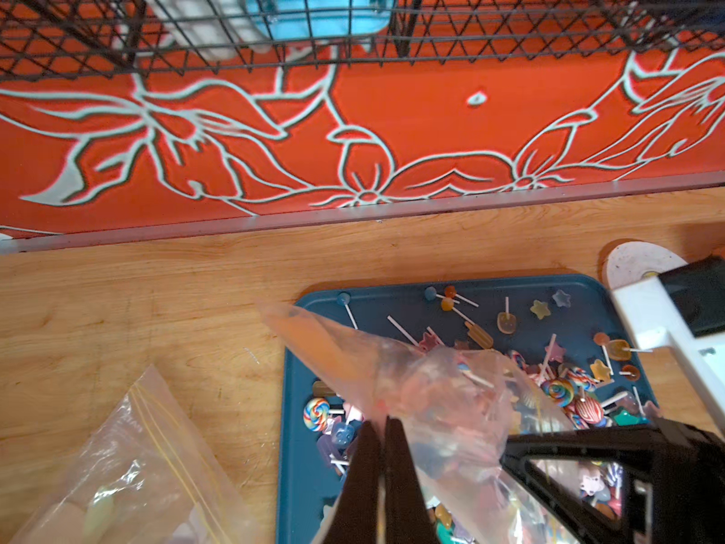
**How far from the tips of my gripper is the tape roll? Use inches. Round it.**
approx 17 inches

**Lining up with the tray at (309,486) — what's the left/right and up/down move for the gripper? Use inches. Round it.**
Shift it 2 inches left and 8 inches down.

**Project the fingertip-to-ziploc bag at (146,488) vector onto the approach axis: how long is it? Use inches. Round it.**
4 inches or so.

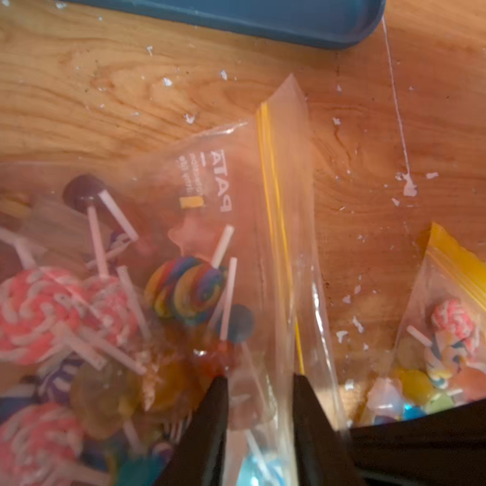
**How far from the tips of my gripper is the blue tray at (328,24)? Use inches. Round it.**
approx 7 inches

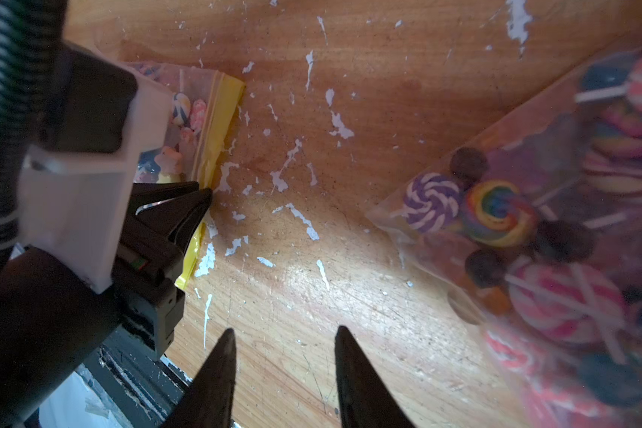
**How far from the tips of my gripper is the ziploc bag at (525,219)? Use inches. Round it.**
approx 4 inches

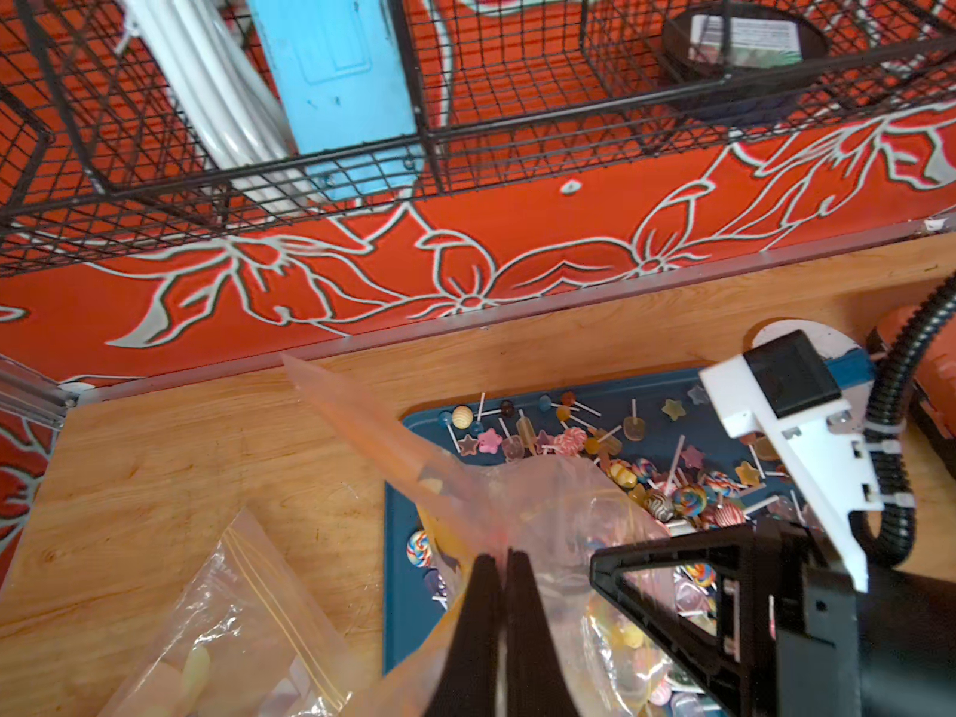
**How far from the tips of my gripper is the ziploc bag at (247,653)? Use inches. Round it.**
approx 14 inches

